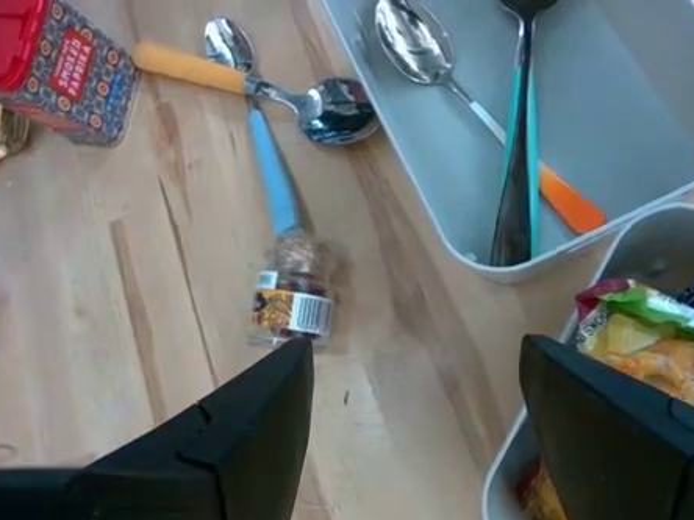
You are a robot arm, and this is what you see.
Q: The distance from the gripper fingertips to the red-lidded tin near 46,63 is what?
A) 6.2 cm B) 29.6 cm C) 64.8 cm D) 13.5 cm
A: B
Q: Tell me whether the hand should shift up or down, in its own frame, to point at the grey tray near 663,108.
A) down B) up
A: B
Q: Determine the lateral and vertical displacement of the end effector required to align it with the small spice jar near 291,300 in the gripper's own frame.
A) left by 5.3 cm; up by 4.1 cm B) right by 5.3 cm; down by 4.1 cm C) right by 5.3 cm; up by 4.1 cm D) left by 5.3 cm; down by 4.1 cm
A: D
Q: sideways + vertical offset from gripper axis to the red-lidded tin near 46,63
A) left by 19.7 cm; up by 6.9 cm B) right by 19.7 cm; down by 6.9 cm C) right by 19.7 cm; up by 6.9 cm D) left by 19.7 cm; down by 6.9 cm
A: A
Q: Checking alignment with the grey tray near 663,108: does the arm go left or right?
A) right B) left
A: A
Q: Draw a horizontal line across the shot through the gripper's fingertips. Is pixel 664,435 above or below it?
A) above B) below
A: B
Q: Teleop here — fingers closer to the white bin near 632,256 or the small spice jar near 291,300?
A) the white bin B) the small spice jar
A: A
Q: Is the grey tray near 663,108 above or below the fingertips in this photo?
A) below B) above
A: B
